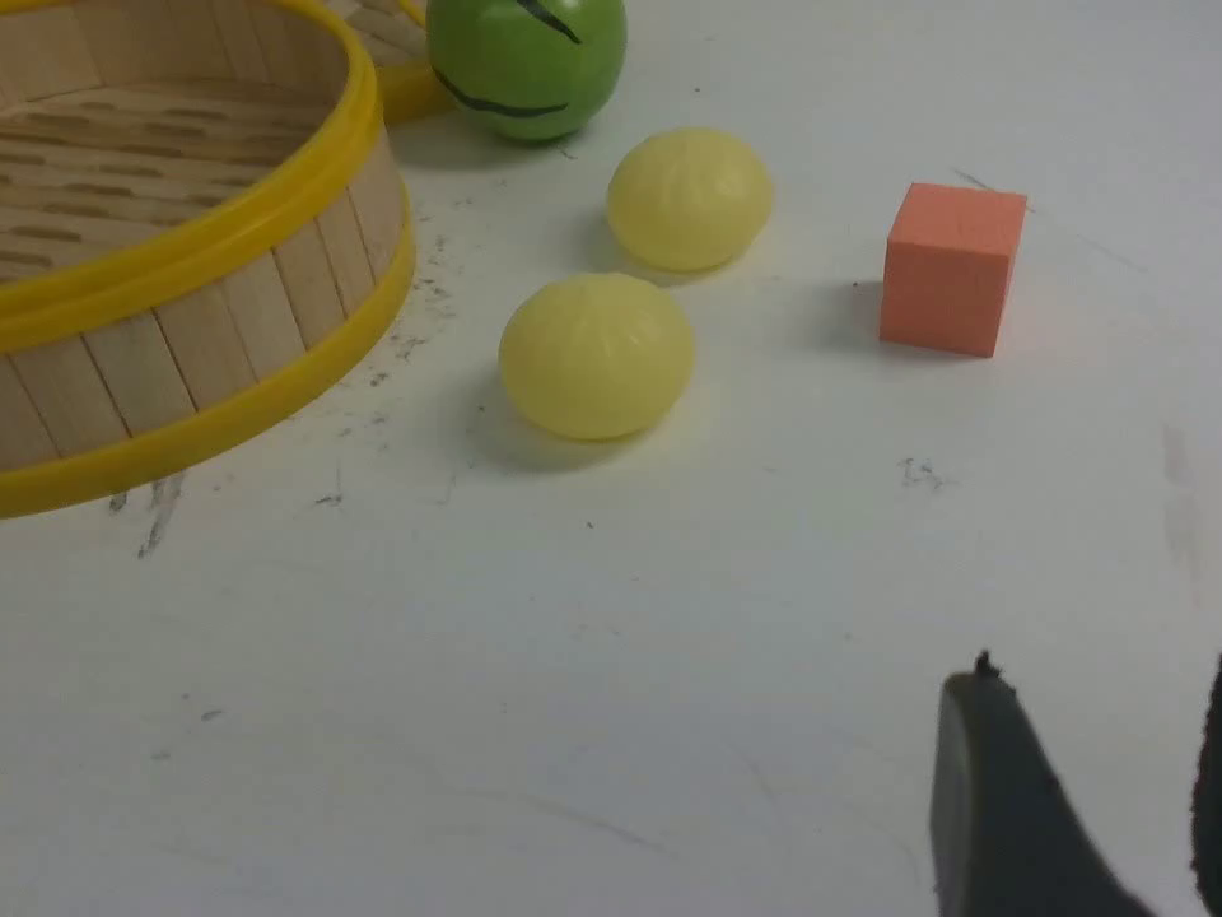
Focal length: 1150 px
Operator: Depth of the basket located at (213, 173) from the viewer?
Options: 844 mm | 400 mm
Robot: 400 mm
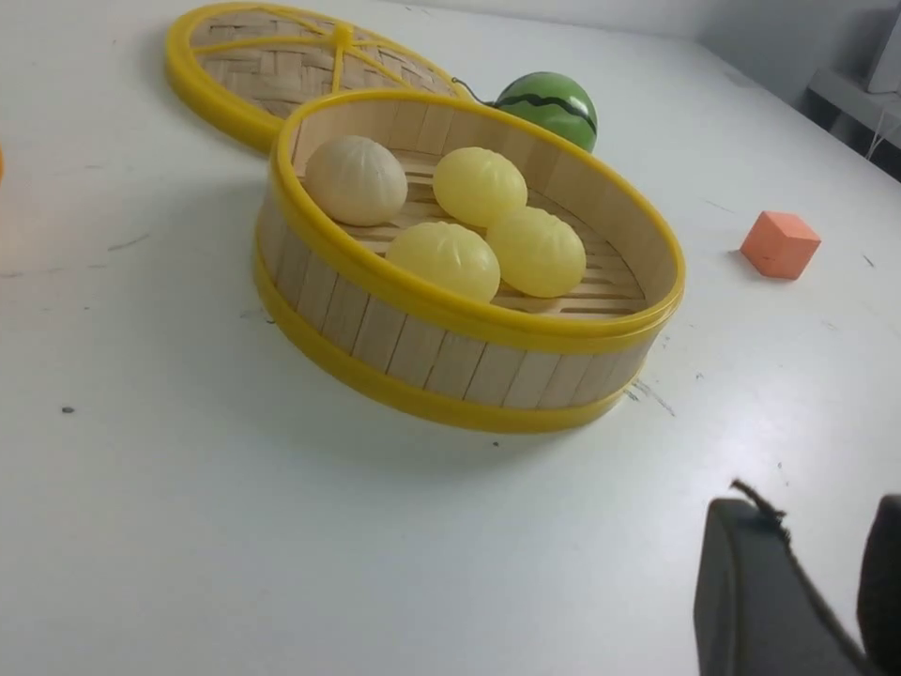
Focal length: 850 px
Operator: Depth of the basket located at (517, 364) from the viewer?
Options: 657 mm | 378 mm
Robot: 378 mm
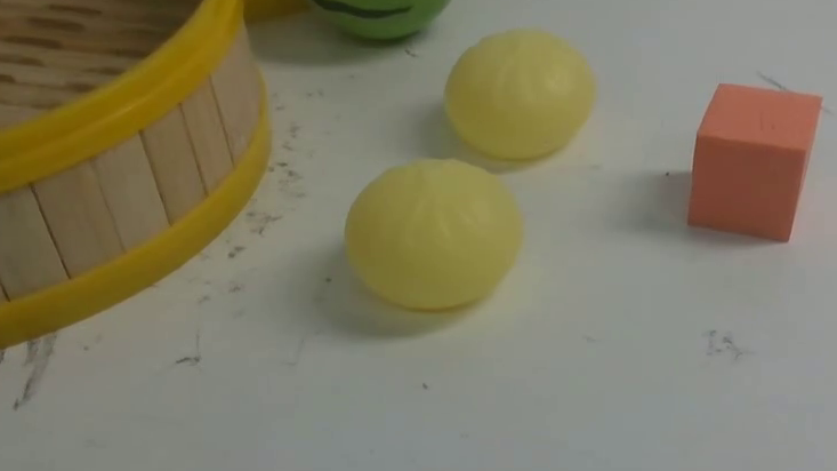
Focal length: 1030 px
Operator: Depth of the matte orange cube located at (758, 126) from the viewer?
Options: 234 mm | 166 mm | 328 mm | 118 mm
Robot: 328 mm
